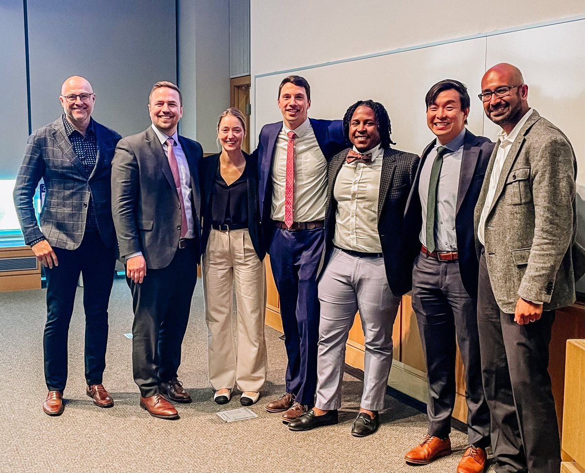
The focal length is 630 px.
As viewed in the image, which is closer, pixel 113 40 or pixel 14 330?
pixel 14 330

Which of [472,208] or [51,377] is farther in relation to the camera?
[51,377]

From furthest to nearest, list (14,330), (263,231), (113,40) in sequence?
1. (113,40)
2. (14,330)
3. (263,231)

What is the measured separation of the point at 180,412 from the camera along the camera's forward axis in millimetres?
3486

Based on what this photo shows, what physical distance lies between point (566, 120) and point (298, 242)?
1.41 m

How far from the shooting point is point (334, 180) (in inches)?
125

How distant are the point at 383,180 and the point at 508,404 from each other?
114 centimetres

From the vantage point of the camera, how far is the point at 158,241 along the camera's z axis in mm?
3320

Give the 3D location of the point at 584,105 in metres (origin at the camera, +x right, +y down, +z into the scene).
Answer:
(1.26, -0.56, 2.72)

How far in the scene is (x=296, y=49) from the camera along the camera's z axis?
4914 millimetres

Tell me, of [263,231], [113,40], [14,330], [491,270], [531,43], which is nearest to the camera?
[491,270]

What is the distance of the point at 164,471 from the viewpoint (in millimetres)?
2803

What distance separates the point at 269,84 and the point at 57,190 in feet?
7.88

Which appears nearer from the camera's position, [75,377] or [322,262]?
[322,262]

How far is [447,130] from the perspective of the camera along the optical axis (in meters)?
2.76

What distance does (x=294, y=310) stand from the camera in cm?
347

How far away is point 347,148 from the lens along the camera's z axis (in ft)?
11.0

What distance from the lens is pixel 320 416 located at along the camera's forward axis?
129 inches

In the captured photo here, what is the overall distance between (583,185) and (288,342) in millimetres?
1697

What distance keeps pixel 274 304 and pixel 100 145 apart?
2294mm

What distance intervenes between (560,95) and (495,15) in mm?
598

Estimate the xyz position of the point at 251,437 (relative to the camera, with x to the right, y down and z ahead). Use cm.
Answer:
(-20, 101, 316)

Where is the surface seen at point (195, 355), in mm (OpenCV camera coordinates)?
(-697, 858, 4547)
